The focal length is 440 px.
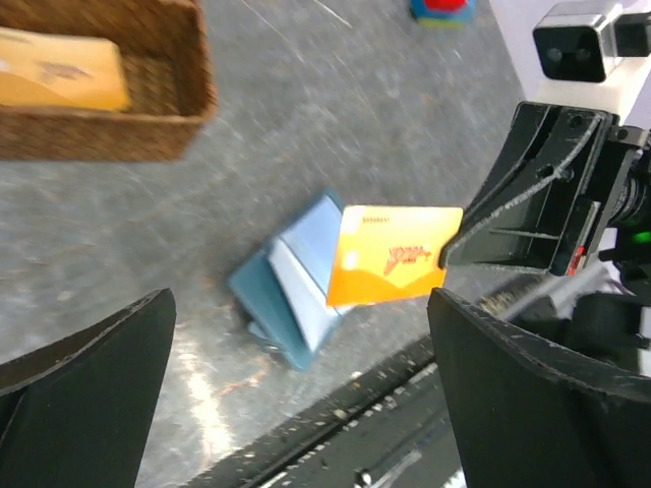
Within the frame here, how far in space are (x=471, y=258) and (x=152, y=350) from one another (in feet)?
0.65

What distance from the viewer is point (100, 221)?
0.32 m

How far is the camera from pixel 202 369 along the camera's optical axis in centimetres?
34.5

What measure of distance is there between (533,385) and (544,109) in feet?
0.79

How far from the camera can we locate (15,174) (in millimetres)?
298

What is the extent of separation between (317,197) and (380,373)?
190mm

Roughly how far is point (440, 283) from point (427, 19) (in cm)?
49.7

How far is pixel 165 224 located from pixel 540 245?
27.5cm

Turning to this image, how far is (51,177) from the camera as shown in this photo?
31.1 cm

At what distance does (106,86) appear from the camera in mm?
322

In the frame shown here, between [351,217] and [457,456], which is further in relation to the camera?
[457,456]

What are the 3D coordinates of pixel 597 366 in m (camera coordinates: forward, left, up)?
(0.085, -0.051, -0.023)

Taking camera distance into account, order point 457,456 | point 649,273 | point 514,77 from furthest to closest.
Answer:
point 514,77, point 457,456, point 649,273

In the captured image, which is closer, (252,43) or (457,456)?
(252,43)

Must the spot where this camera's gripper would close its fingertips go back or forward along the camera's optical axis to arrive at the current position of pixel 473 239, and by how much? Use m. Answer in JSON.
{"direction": "forward", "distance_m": 0.109}

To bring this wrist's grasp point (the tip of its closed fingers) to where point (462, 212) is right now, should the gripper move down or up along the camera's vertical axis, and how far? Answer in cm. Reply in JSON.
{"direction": "up", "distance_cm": 3.7}

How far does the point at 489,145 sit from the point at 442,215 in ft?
1.49

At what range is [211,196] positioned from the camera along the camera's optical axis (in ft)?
1.25

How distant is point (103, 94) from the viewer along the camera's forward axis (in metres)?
0.32

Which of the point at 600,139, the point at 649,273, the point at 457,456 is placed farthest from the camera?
the point at 457,456

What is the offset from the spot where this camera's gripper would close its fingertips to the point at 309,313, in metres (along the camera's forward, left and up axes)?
(0.244, 0.006, -0.043)

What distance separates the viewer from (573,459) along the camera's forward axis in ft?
0.23

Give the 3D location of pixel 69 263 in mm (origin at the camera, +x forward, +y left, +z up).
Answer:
(306, 183, -14)

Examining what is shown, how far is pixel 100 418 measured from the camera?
9.2 centimetres

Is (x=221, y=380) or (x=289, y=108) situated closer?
(x=221, y=380)

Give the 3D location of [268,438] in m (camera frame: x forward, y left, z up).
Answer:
(0.366, 0.049, -0.163)

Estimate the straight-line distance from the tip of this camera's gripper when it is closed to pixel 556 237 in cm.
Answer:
19.6
